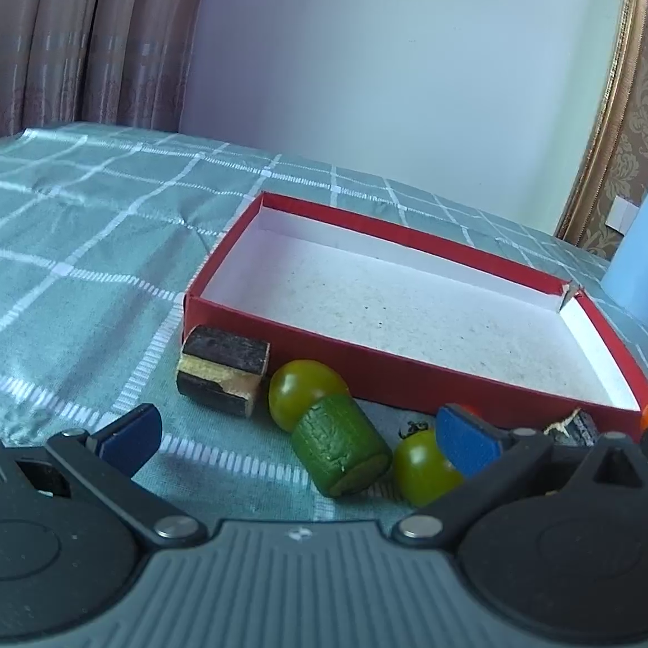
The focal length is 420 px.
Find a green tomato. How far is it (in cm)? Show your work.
Location: (303, 382)
Opposite edges: (269, 410), (332, 370)
Apparent size = sqrt((332 - 269)^2 + (410 - 370)^2) = 75 px
True size: about 3.2 cm
Depth = focal length * true size / apparent size = 420 * 3.2 / 75 = 17.9 cm
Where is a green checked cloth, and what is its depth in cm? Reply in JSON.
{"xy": [30, 268], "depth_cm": 23.1}
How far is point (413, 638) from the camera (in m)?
0.04
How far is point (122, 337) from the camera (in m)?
0.20
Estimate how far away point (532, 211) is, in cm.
103.9
